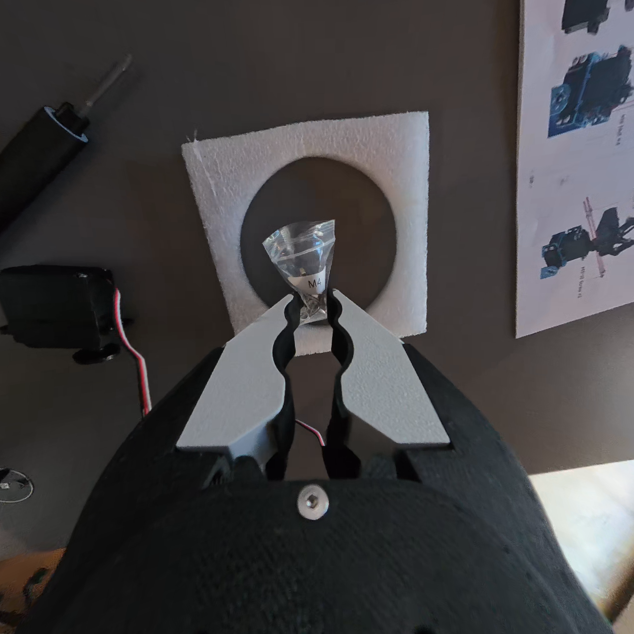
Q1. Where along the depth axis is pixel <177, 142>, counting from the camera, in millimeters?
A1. About 128 mm from the camera.

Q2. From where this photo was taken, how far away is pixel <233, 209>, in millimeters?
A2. Maybe 133 mm.

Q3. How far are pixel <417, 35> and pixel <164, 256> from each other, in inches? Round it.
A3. Close to 7 in.

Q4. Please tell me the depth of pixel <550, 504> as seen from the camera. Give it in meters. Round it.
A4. Roughly 2.09 m.

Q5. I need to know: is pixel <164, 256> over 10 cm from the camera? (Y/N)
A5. Y

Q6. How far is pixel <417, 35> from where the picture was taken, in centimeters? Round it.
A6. It's about 12 cm away.

